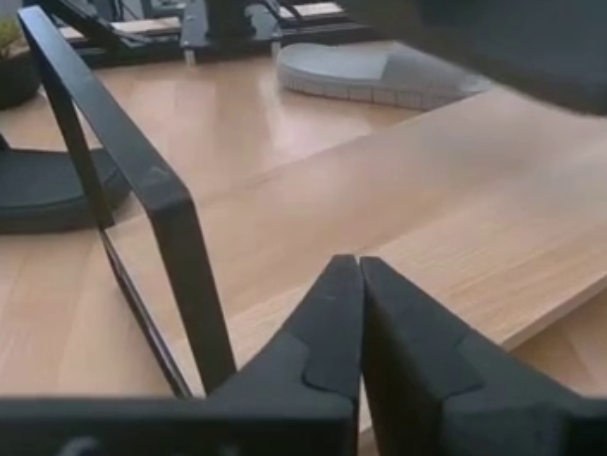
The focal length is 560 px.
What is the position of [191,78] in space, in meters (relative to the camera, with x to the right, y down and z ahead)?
(-0.128, -0.172, 0.639)

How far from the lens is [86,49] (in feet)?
2.242

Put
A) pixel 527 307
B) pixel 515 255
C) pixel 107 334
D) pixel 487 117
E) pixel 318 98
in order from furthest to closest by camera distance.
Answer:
pixel 318 98 > pixel 487 117 > pixel 107 334 > pixel 515 255 > pixel 527 307

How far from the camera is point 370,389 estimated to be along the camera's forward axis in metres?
0.093

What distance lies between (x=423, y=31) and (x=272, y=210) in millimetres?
143

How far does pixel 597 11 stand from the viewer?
289mm

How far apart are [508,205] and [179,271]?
25.5cm

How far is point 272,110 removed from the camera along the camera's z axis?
555 millimetres

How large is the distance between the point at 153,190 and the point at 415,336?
0.072 meters

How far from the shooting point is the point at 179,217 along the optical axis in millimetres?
122

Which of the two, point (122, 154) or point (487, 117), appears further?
point (487, 117)

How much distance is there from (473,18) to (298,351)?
300 millimetres

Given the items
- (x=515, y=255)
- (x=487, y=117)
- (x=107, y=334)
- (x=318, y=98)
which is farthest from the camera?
(x=318, y=98)

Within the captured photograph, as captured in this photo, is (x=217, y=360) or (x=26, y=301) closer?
(x=217, y=360)

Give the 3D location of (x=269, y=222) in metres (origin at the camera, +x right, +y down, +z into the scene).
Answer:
(-0.020, -0.003, 0.336)

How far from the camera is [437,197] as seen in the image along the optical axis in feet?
1.135

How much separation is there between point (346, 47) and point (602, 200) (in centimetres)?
42.8

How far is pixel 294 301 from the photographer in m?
0.282

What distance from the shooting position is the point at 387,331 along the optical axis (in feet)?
0.266

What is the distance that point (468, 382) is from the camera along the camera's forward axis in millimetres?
63

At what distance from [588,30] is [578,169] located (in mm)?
104

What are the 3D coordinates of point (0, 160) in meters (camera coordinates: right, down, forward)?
(-0.242, -0.054, 0.447)
